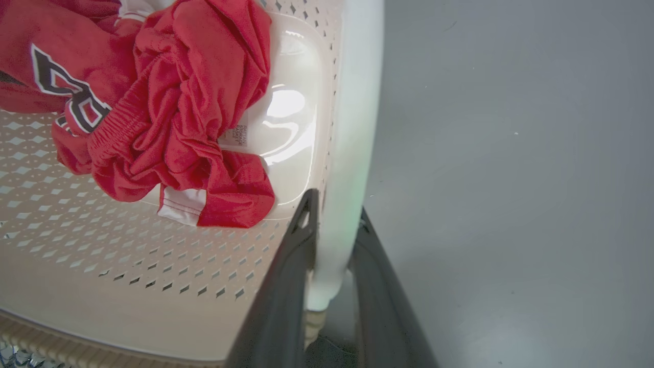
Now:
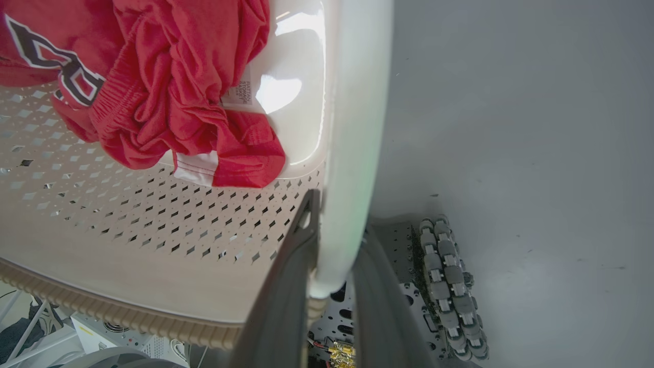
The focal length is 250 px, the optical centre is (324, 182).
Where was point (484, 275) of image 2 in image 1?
out of view
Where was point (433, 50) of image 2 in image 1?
[410, 172]
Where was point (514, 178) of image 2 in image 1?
[494, 302]
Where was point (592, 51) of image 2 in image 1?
[568, 188]
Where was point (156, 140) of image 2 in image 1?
moved
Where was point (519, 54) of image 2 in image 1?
[495, 186]
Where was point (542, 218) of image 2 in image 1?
[523, 344]
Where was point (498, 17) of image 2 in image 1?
[474, 149]
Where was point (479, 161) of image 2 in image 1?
[458, 283]
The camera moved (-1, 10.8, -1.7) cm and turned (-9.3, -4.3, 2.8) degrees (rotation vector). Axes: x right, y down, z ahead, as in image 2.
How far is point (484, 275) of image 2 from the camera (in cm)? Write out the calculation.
In image 1: out of view, so can't triangulate
Depth by eye ≈ 44.0 cm
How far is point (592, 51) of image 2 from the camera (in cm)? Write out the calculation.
In image 1: (568, 188)
Lens distortion: too large to triangulate
Depth by eye ≈ 28.8 cm
